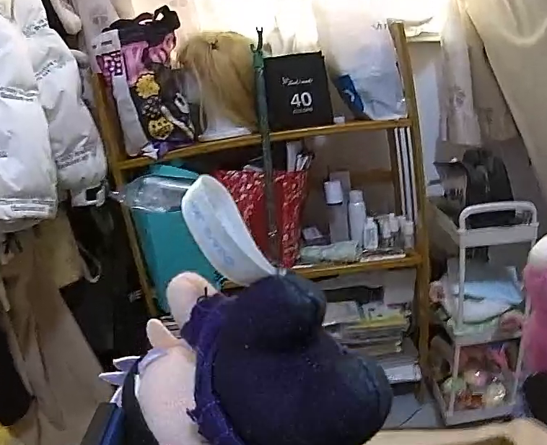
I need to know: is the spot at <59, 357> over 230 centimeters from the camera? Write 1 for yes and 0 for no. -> 0
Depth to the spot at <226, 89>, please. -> 97.5 centimeters
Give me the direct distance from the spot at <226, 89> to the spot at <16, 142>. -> 47.9 centimeters
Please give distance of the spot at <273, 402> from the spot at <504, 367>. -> 124.6 centimeters
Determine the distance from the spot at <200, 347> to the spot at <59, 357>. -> 103.2 centimeters
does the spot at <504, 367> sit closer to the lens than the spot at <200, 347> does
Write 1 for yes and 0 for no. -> 0
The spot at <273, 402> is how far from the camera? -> 7.9 centimeters
